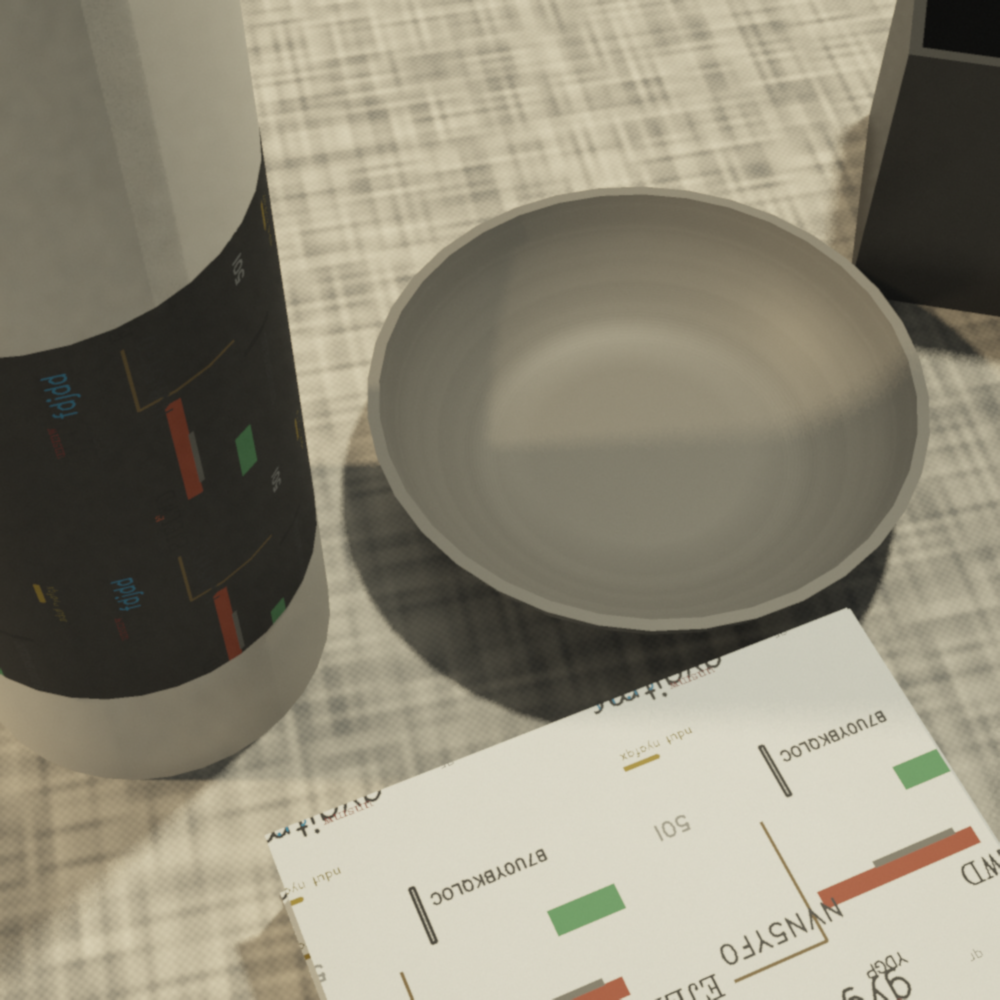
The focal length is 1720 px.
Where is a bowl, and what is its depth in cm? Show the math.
Position in the image: (648, 409)
Opposite edges: (369, 422), (928, 398)
Size in pixels = sqrt((928 - 369)**2 + (422 - 398)**2) = 560 px
Real size ~ 13.9 cm
Distance from the camera = focal length * real size / size in pixels = 1720 * 13.9 / 560 = 42.7 cm
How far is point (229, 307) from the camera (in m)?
0.301
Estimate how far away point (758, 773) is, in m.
0.370
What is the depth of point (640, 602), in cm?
42.0
